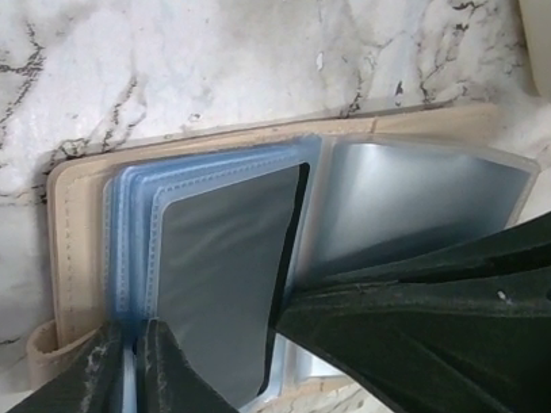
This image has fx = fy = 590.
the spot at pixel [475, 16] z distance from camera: 0.214 m.
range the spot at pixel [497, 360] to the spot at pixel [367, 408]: 0.120 m.
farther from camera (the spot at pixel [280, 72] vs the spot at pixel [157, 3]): The spot at pixel [280, 72].
